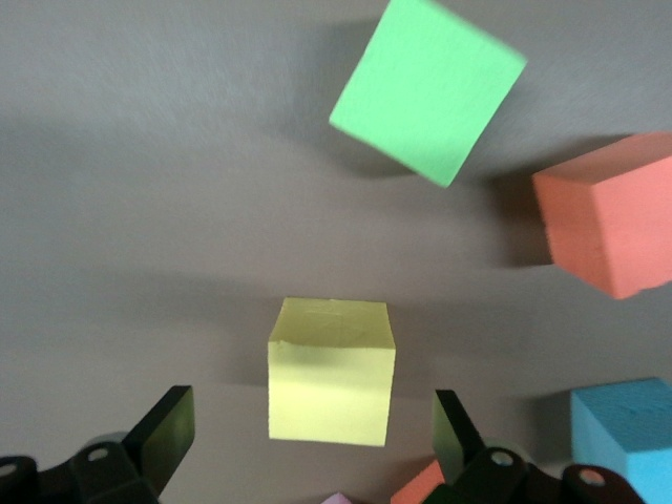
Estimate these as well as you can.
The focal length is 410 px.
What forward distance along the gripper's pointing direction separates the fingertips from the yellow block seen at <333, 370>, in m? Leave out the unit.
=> 0.042
